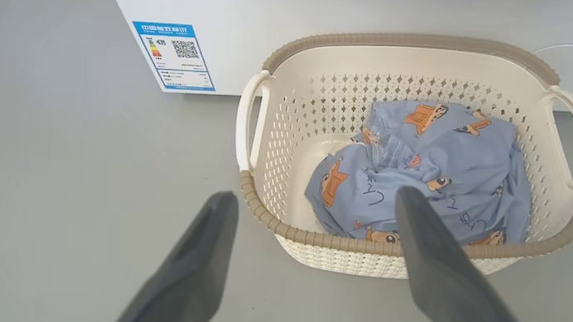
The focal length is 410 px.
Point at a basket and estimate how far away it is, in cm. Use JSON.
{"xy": [410, 41], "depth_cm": 39.8}
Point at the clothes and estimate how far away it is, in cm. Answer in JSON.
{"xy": [442, 172], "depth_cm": 34.4}
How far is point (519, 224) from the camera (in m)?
0.356
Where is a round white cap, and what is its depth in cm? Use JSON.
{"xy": [570, 62], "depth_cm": 42.0}
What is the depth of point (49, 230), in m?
0.420
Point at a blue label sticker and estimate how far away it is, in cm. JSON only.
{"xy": [173, 55], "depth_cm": 44.8}
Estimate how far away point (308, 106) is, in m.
0.444
